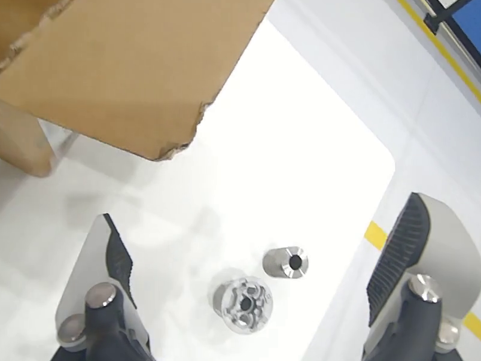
The short cylinder seen at (286, 261): how wide? Answer in millimeters. Format: JSON
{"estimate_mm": 37}
Actual length of the short cylinder seen at (286, 261), please. Answer in millimeters. Format: JSON
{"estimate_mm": 58}
Find the depth of the short cylinder seen at (286, 261). Answer in millimeters. Format: JSON
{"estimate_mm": 326}
